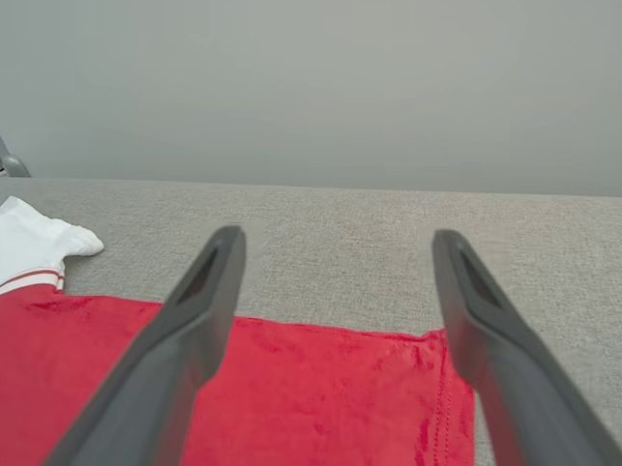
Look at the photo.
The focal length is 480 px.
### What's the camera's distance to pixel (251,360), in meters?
Somewhere near 0.278 metres.

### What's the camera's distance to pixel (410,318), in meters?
Somewhere near 0.295 metres.

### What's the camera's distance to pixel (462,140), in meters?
Somewhere near 0.574 metres.

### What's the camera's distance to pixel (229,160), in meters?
Somewhere near 0.699 metres.

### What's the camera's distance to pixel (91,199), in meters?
Somewhere near 0.460 metres.

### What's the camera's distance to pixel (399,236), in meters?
Somewhere near 0.366 metres.

